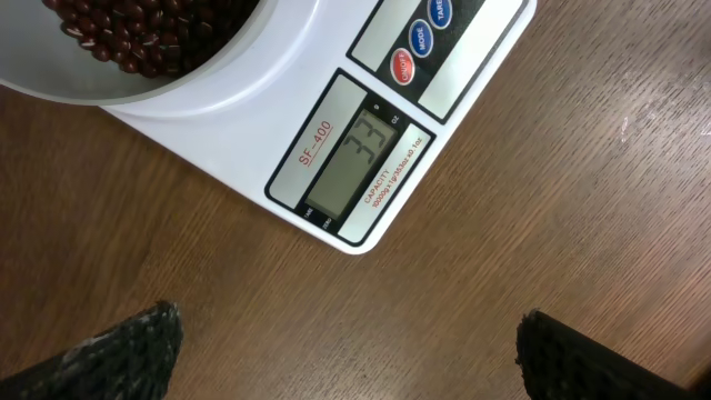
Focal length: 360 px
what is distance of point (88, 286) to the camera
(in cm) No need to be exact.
21
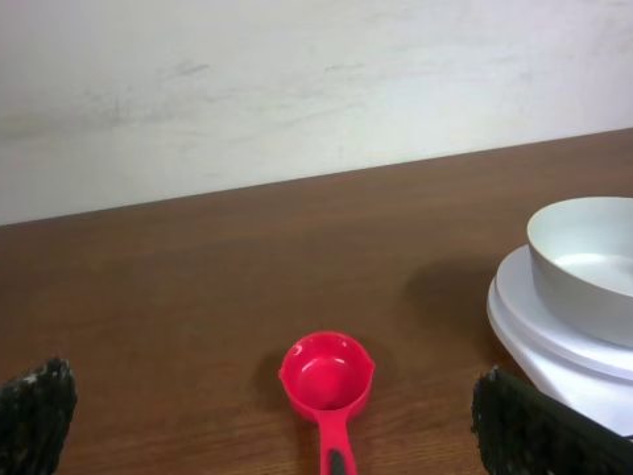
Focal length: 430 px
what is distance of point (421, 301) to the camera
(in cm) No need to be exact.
37
